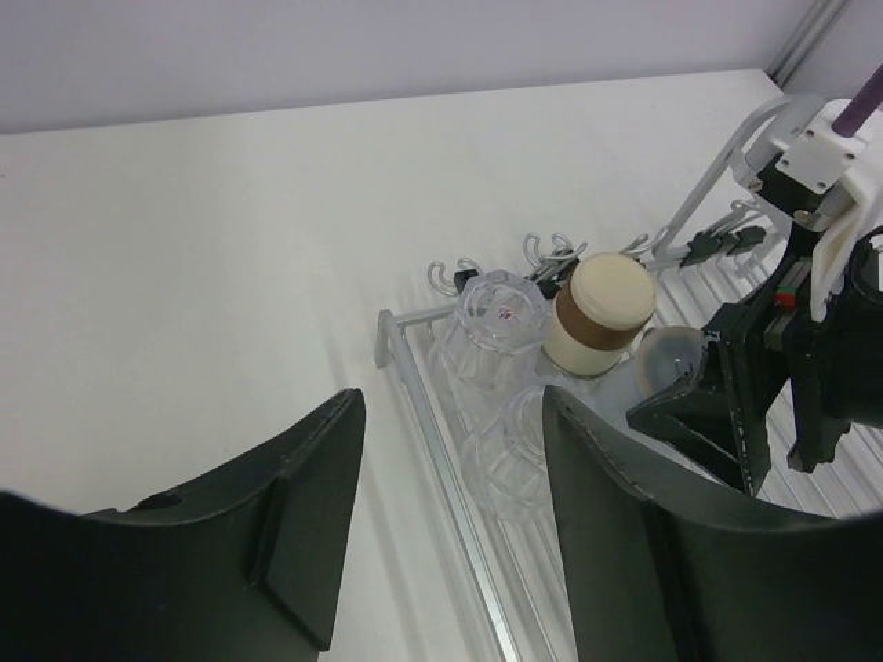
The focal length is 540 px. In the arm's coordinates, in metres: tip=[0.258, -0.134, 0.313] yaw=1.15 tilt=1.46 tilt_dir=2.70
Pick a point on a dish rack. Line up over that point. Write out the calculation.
Dish rack: pixel (516, 568)
Where the gripper would land: (399, 577)
Error right in the image ≈ 0.088 m
Error up in the image ≈ 0.009 m
Image right, in the arm's axes = (cos(yaw), sin(yaw)) = (cos(1.15), sin(1.15)) = (0.408, 0.913)
Image up, in the arm's axes = (-sin(yaw), cos(yaw)) = (-0.913, 0.408)
Move = error right × image right + error up × image up = 0.088 × (0.408, 0.913) + 0.009 × (-0.913, 0.408) = (0.028, 0.084) m
New position = tip + move = (0.258, -0.134) + (0.028, 0.084) = (0.286, -0.050) m
Distance to move = √(0.028² + 0.084²) = 0.089 m
Lined up before moving (within 0.02 m)? 0.089 ≥ 0.02, so no
